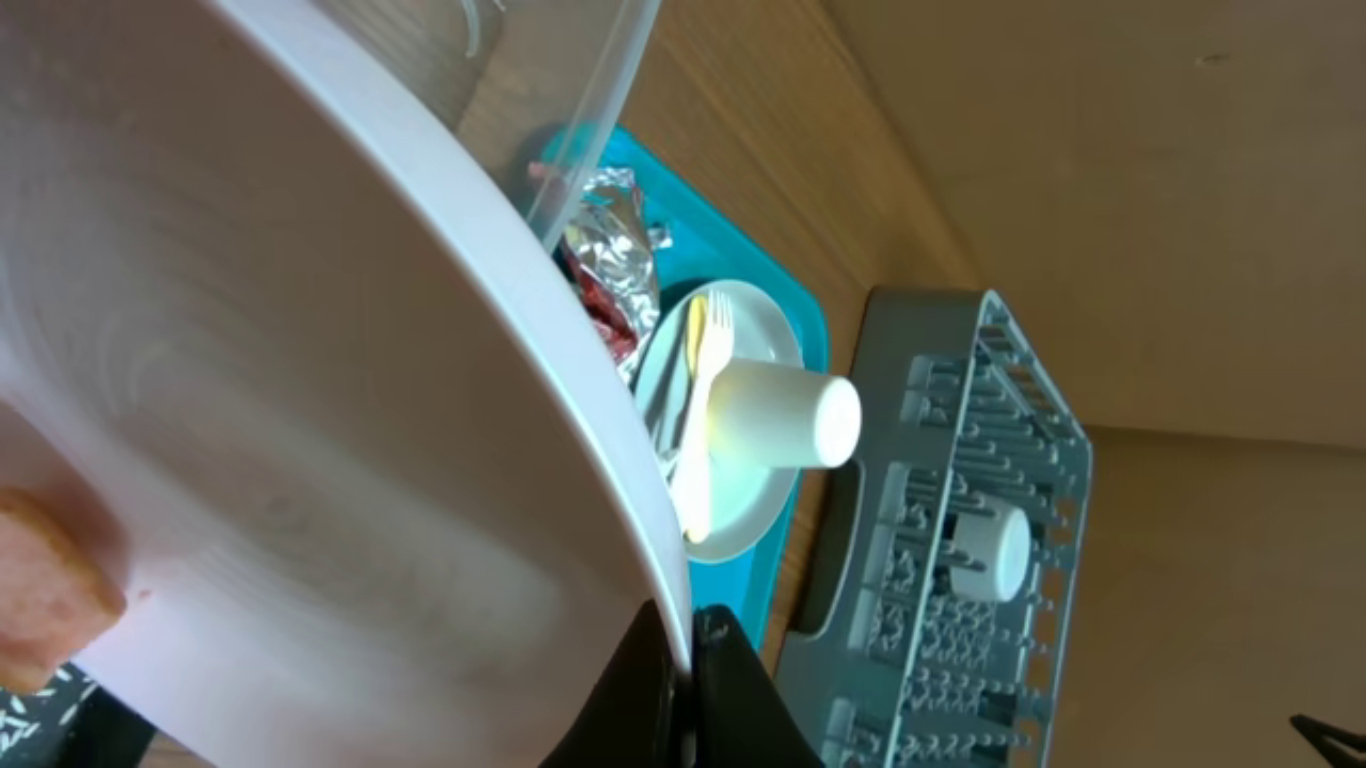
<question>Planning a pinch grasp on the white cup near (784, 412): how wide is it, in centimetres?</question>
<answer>6.3 centimetres</answer>
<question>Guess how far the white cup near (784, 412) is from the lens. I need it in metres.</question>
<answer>0.430 metres</answer>
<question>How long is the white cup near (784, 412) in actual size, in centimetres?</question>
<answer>9.7 centimetres</answer>
